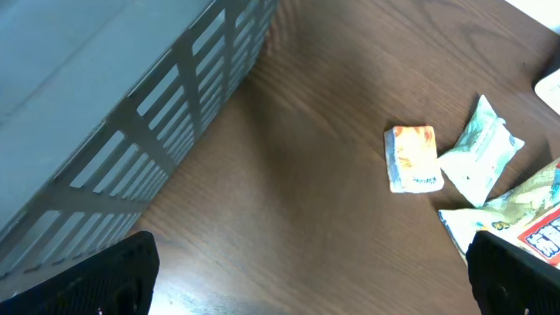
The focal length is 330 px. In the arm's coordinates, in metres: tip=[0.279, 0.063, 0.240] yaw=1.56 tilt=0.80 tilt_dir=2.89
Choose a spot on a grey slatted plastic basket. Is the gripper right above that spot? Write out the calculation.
Grey slatted plastic basket: at (80, 170)
Spot straight below the gripper: (249, 244)
Offset right in the picture ≈ -0.072 m
Offset up in the picture ≈ 0.024 m
Picture right, in the arm's axes = (cos(yaw), sin(yaw)) = (cos(1.56), sin(1.56)) = (0.011, 1.000)
Picture up, in the arm's axes = (-sin(yaw), cos(yaw)) = (-1.000, 0.011)
Move = offset right × picture right + offset up × picture up = -0.072 × (0.011, 1.000) + 0.024 × (-1.000, 0.011) = (-0.025, -0.072) m
Goal = tip + move = (0.279, 0.063) + (-0.025, -0.072) = (0.254, -0.009) m
Length of the move = √((-0.025)² + (-0.072)²) = 0.076 m
Lined up (within 0.02 m)? 0.076 ≥ 0.02, so no
